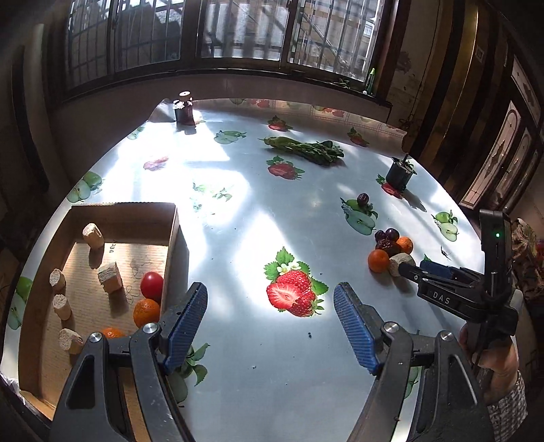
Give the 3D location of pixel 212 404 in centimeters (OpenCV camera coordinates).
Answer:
(-5.4, 16.0, 13.5)

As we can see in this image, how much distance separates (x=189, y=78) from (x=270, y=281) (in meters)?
1.27

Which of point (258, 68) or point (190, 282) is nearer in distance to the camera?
point (190, 282)

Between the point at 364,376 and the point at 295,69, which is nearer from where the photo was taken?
the point at 364,376

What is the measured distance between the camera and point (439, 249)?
31.5 cm

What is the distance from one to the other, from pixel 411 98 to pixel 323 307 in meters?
1.57

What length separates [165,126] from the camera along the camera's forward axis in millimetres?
508

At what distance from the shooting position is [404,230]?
1.098ft

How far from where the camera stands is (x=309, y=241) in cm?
28.4

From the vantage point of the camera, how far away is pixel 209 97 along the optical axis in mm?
1038

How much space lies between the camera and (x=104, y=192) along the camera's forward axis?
11.56 inches

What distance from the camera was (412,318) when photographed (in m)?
0.22

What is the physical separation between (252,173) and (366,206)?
223 mm

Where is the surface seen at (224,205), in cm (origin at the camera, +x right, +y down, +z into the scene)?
(-7.1, -3.6, 31.0)

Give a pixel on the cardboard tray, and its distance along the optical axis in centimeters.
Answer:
(172, 235), 21.7 centimeters

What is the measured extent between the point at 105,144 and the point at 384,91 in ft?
6.67

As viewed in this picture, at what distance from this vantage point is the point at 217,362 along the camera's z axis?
0.540ft

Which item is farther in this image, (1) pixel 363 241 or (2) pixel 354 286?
(1) pixel 363 241
